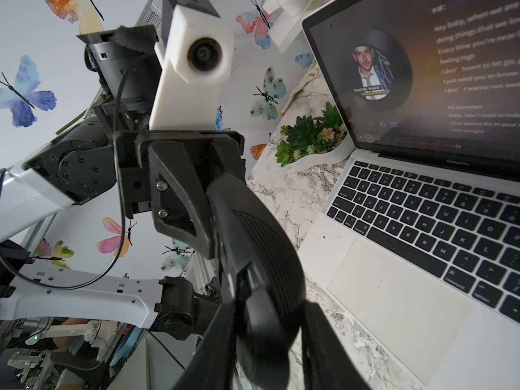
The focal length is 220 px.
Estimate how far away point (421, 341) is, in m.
0.219
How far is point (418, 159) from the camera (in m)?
0.296
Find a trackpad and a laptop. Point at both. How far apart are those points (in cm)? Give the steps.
Trackpad: pixel (410, 310), depth ≈ 23.5 cm
Laptop: pixel (438, 242), depth ≈ 24.1 cm
Difference in the image plane ≈ 7.6 cm
Depth difference = 24.1 − 23.5 = 0.6 cm
Total distance = √(difference in the image plane² + depth difference²) = √(7.6² + 0.6²) = 7.6 cm
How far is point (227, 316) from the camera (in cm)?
8.2
